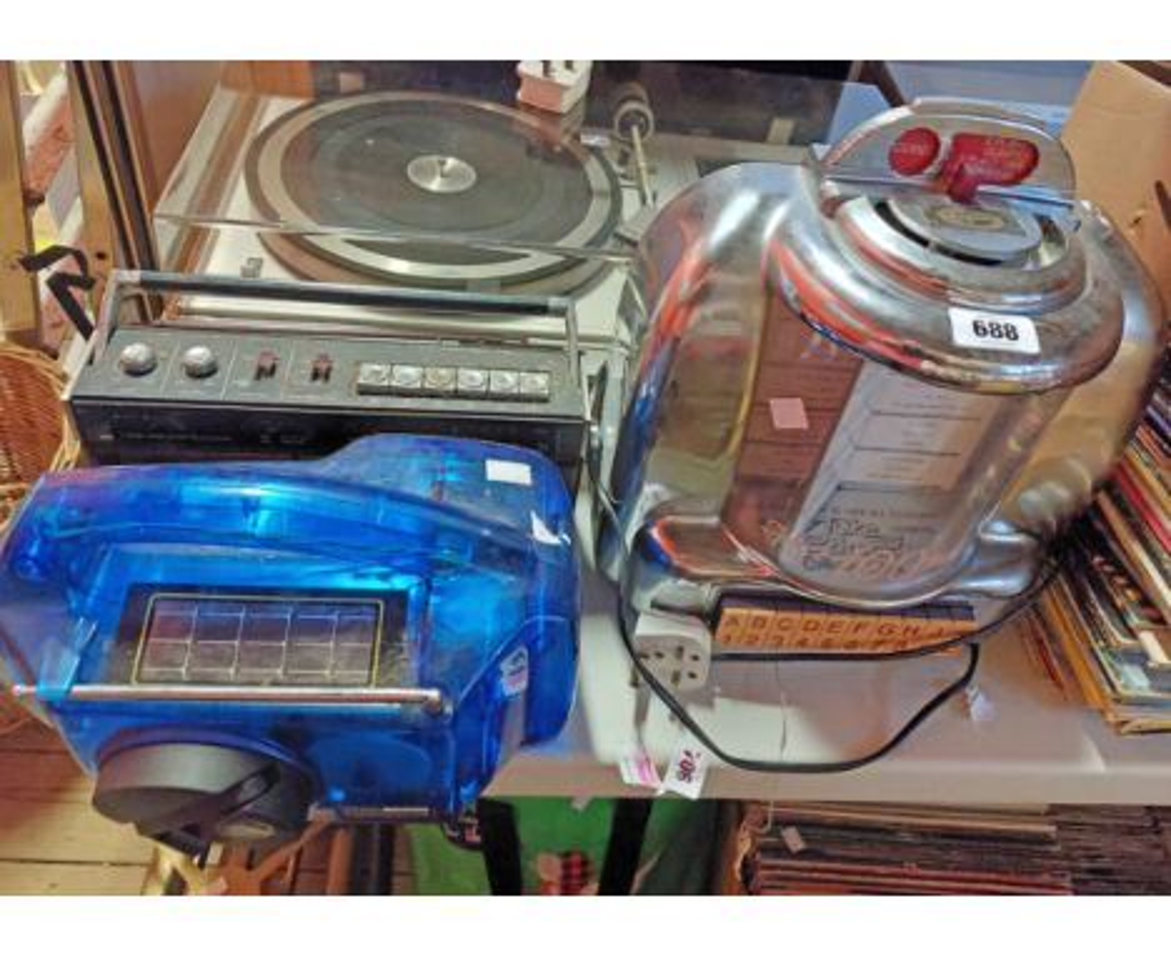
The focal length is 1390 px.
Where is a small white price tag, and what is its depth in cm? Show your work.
Pixel: (994, 331)
Endpoints: (952, 321), (1039, 341)
Span in the image = √((1039 − 952)² + (341 − 321)²) = 89 px
Real span ≈ 4.5 cm
Depth = focal length × real span ÷ span in the image = 1390 × 4.5 ÷ 89 = 70.3 cm
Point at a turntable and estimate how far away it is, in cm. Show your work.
Pixel: (456, 178)
Endpoints: (151, 208), (821, 133)
Span in the image = √((821 − 151)² + (208 − 133)²) = 674 px
Real span ≈ 53.9 cm
Depth = focal length × real span ÷ span in the image = 1390 × 53.9 ÷ 674 = 111.2 cm
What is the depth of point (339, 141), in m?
1.126
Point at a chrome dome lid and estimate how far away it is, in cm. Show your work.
Pixel: (952, 251)
Endpoints: (796, 191), (1122, 319)
Span in the image = √((1122 − 796)² + (319 − 191)²) = 350 px
Real span ≈ 18.1 cm
Depth = focal length × real span ÷ span in the image = 1390 × 18.1 ÷ 350 = 71.9 cm
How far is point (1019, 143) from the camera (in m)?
0.733
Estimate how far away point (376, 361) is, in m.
0.863
